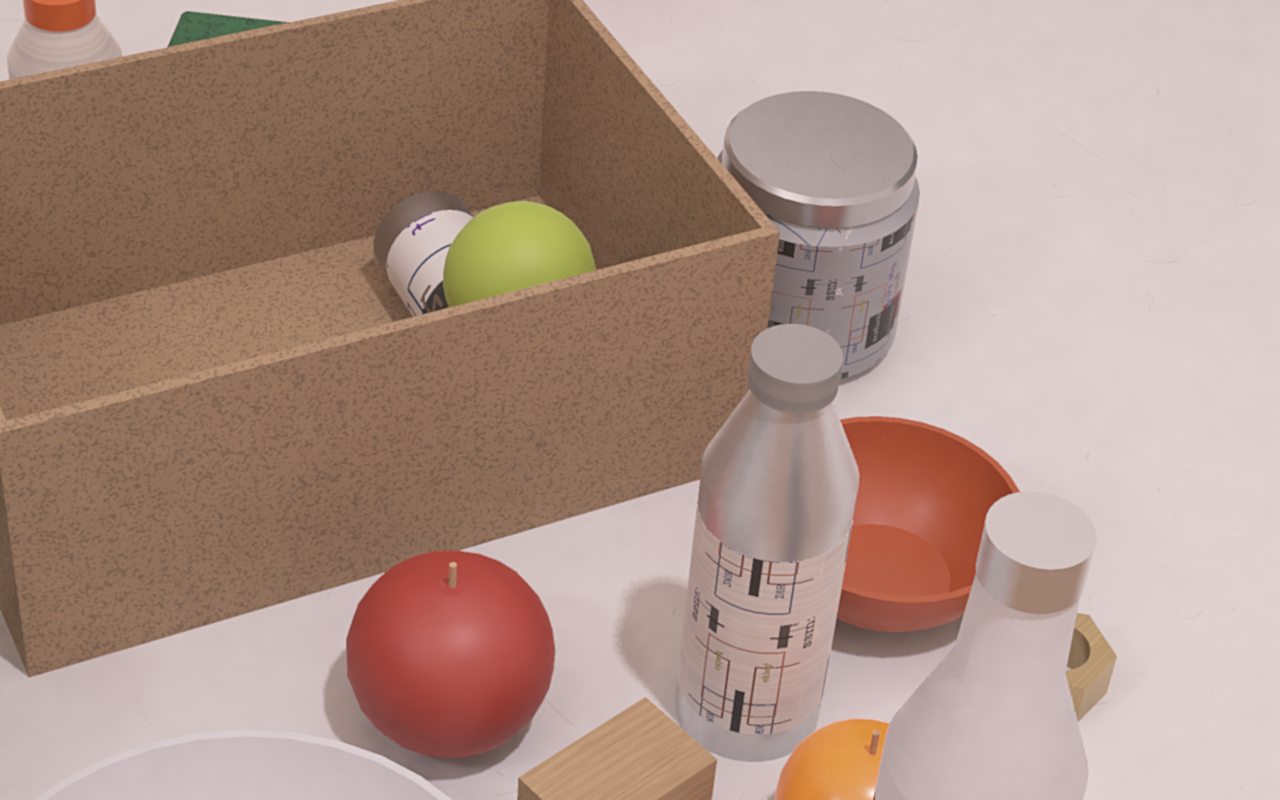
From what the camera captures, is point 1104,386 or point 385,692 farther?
point 1104,386

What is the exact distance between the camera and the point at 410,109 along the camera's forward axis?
1.089m

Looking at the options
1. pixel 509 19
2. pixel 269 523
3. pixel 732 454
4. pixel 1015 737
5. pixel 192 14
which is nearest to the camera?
pixel 1015 737

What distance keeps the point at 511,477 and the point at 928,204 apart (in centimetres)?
30.1

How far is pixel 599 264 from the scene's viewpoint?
110.9cm

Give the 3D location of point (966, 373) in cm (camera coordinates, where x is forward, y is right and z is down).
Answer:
(108.4, 14.1, -1.1)

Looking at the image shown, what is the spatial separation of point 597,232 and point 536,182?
0.060 metres

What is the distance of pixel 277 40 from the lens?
1034 mm

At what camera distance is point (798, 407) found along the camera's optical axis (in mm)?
814

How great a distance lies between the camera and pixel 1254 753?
3.054ft

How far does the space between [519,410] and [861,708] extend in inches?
6.67

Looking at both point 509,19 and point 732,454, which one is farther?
point 509,19

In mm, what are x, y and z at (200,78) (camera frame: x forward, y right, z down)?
(1028, -180, -131)

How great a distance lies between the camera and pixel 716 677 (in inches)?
34.98

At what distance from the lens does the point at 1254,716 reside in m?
0.945

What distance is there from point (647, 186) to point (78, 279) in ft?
0.802

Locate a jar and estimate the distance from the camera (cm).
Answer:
[831,213], 100.9 cm

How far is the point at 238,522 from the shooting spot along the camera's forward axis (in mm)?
917
